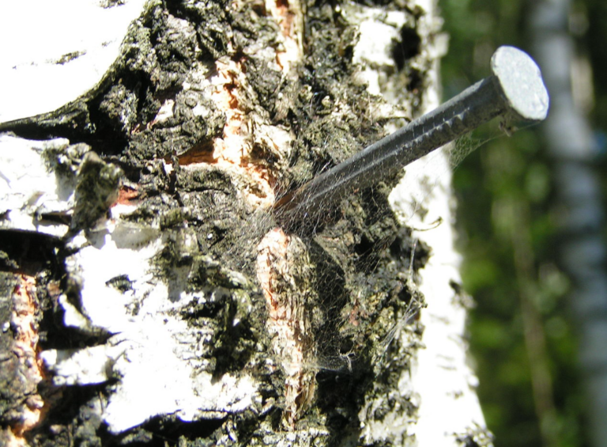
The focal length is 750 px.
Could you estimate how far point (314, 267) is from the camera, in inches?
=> ~4.6 inches
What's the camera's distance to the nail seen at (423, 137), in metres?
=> ~0.097 metres
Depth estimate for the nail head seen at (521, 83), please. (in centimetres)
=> ~9.1 centimetres
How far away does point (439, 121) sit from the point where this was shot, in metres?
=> ~0.095 metres
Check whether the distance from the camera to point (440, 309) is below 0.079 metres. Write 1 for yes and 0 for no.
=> 0
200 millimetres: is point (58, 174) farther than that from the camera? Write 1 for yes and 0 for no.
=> 0
